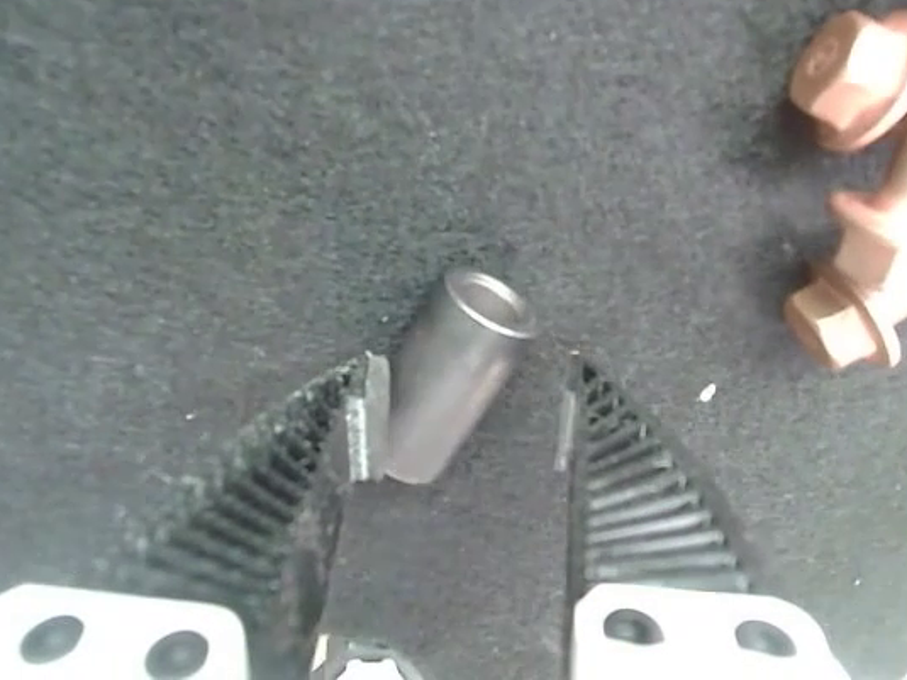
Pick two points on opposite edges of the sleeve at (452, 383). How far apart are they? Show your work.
Real size: about 1.8 cm
Endpoints: (399, 349), (487, 406)
Size in pixels = sqrt((487 - 399)^2 + (406 - 349)^2) = 105 px
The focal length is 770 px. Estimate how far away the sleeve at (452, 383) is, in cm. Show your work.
Distance = focal length * real size / size in pixels = 770 * 1.8 / 105 = 13.2 cm
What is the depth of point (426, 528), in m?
0.164
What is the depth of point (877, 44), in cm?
10.3
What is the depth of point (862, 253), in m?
0.116
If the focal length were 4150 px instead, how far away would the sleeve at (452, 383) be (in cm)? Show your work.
Distance = focal length * real size / size in pixels = 4150 * 1.8 / 105 = 71.1 cm
